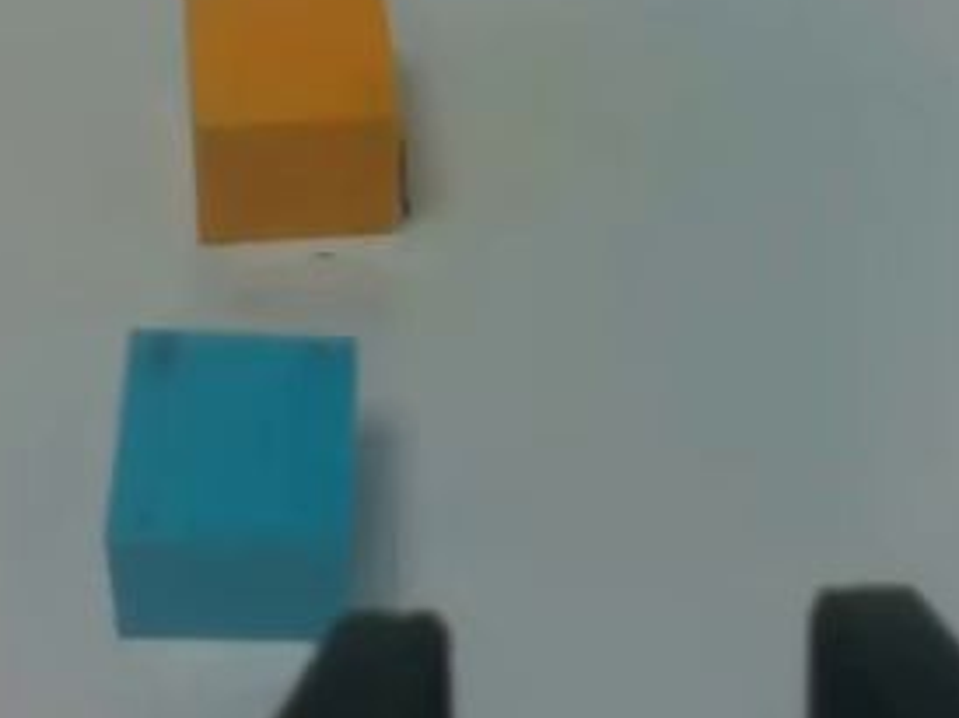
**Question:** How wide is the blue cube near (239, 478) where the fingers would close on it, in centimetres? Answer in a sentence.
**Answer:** The physical width of the blue cube near (239, 478) comes out to 4.0 centimetres.

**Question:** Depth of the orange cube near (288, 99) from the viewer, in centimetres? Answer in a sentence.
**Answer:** The range from the camera to the orange cube near (288, 99) is 40.4 centimetres.

